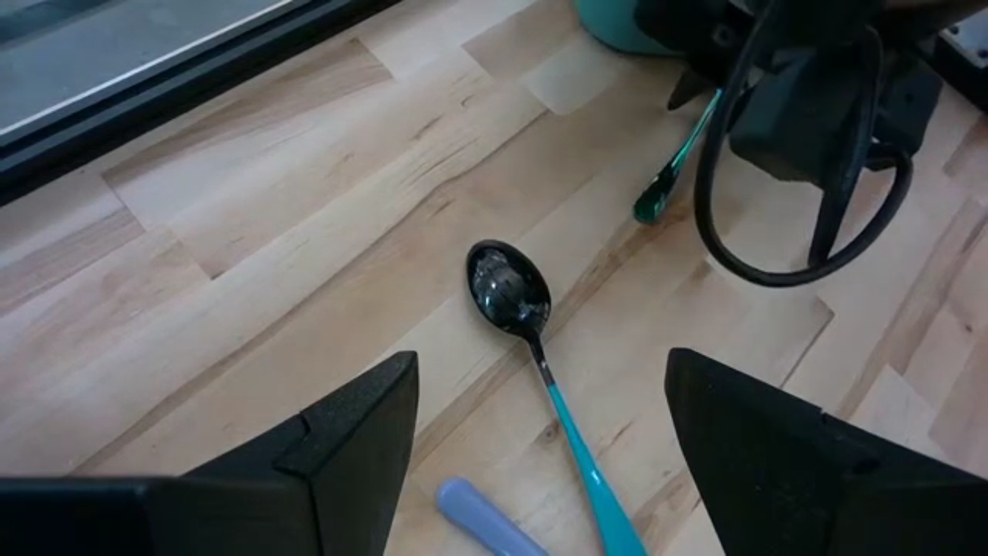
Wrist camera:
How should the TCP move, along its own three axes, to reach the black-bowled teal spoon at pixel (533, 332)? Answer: right by 0.8 centimetres, down by 6.3 centimetres, forward by 15.0 centimetres
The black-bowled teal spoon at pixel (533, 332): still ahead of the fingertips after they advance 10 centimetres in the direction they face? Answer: yes
